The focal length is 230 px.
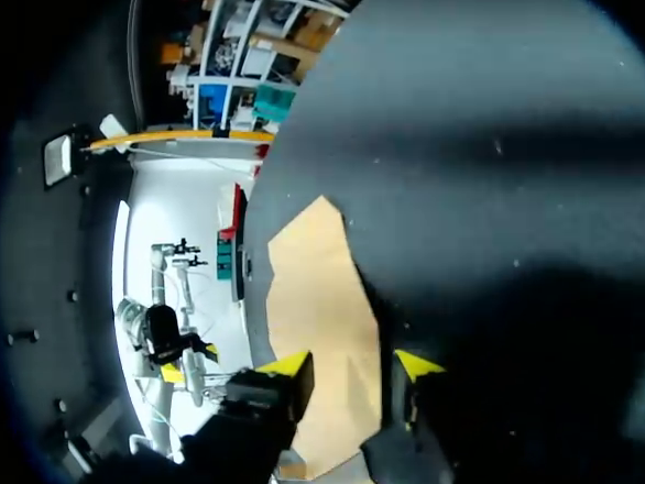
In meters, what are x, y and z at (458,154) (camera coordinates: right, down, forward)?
(0.050, -0.035, 0.073)

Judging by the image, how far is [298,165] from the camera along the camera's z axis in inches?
9.78

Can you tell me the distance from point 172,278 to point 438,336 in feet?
8.426

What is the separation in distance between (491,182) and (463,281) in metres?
0.037

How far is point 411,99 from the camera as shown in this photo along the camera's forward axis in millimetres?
95

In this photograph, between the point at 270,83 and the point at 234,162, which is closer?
the point at 270,83

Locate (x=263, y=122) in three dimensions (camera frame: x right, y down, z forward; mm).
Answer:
(-883, -1727, 2942)

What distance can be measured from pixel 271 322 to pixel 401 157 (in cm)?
30.6

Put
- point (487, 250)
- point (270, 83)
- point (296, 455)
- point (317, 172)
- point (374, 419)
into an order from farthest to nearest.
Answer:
point (270, 83) > point (296, 455) > point (317, 172) > point (374, 419) > point (487, 250)

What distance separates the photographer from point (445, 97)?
75 mm

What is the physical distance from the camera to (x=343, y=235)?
0.147 metres

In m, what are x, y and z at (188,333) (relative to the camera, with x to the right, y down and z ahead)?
(-0.282, 0.178, 0.390)

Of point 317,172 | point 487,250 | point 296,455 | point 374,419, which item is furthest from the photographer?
point 296,455

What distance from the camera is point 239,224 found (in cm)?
137.2

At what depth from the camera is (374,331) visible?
0.362 ft

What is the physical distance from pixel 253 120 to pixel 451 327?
3.272 metres

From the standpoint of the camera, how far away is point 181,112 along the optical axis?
2.612 meters

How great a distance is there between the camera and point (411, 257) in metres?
0.095

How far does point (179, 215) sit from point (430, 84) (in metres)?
3.563

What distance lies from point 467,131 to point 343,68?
0.506ft

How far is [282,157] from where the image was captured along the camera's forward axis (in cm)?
33.1

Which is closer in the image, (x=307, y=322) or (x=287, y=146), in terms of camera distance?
(x=307, y=322)

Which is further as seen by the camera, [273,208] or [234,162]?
[234,162]
